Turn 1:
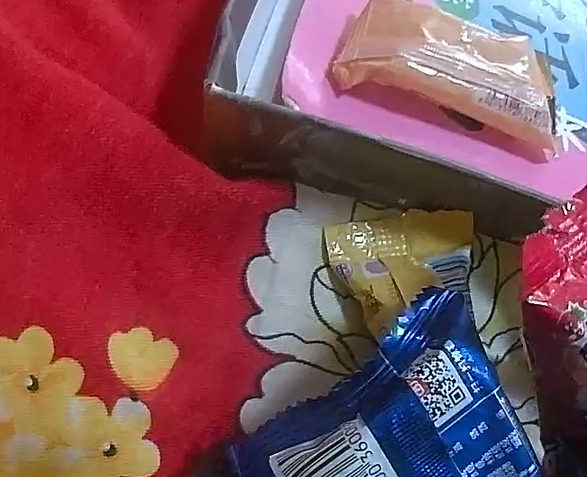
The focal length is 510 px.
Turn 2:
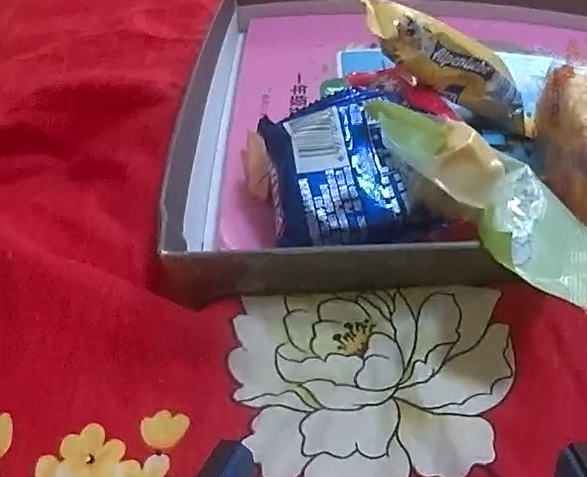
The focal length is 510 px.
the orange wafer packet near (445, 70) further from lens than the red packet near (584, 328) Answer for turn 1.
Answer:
Yes.
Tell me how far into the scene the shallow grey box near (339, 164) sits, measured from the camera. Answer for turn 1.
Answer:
Roughly 12.1 cm from the viewpoint.
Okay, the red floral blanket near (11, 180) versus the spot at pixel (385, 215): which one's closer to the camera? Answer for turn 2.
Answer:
The spot at pixel (385, 215) is nearer the lens.
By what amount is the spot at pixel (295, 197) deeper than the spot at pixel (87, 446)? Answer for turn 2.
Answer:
Something like 3.1 cm.
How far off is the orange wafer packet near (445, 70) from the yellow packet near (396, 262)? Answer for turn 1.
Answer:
Just about 6.0 cm.
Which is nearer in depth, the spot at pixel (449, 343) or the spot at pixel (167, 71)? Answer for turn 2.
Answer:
I'd say the spot at pixel (449, 343).
